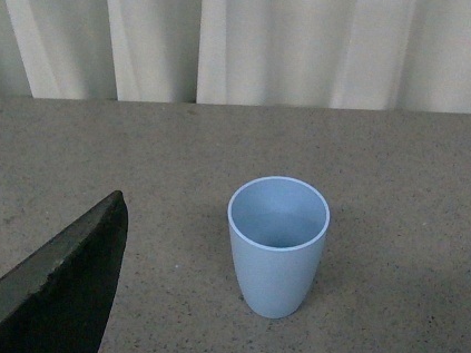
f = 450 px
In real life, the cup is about 11.3 cm long.
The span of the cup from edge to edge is 7.0 cm.
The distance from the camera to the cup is 38.9 cm.
